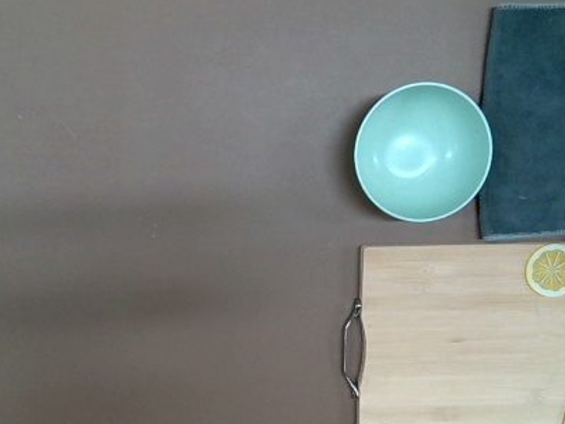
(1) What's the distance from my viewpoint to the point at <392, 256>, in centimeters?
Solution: about 59.0 centimeters
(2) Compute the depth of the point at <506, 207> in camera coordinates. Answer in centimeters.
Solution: about 59.8 centimeters
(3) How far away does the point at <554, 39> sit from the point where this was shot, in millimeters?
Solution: about 577 millimeters
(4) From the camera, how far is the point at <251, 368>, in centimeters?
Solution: about 60.4 centimeters
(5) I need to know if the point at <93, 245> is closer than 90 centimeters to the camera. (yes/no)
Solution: yes
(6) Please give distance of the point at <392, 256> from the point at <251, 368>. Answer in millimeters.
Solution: about 201 millimeters
